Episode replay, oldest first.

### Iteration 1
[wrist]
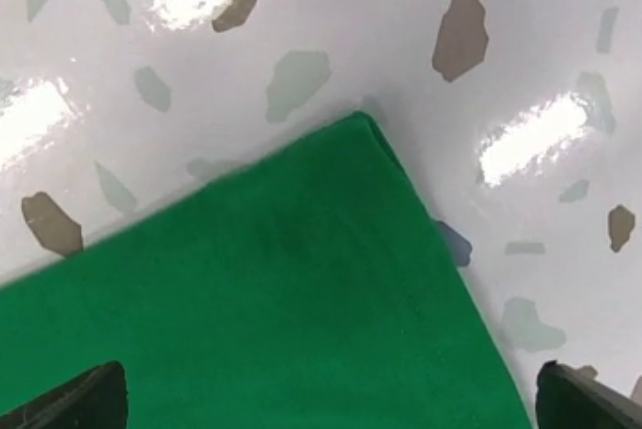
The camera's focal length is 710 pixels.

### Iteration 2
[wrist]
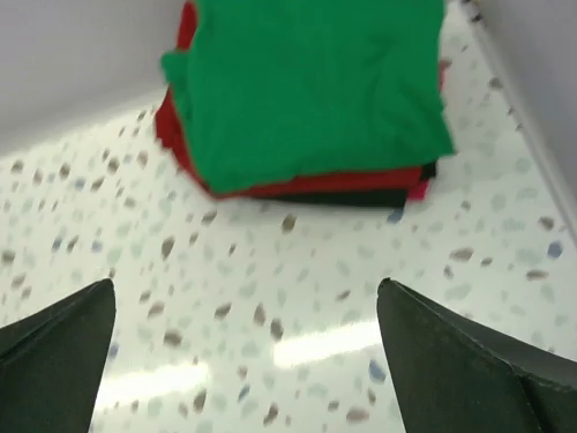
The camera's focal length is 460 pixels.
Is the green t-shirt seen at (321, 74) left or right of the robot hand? Right
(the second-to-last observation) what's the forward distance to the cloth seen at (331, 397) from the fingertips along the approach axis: Around 0.031 m
